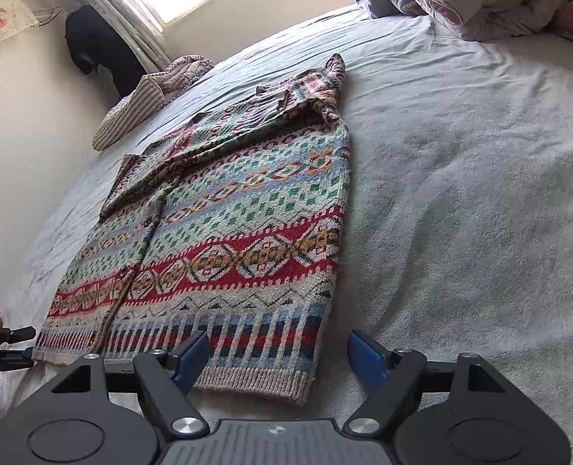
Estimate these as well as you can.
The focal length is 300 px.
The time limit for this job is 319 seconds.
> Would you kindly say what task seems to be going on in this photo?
A patterned knitted garment seems to be getting folded on a bed.
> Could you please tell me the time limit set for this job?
The time limit is 319 seconds.
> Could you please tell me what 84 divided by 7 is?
84 divided by 7 is 12.
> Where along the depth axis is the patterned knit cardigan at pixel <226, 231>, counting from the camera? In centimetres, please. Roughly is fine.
24
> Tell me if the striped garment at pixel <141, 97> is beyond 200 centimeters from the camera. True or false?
false
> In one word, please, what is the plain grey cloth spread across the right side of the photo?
Sheet
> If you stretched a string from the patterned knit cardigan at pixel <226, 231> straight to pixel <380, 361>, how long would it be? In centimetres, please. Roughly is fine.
17
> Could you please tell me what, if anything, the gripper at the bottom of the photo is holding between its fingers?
The gripper at the bottom is open and holding nothing.
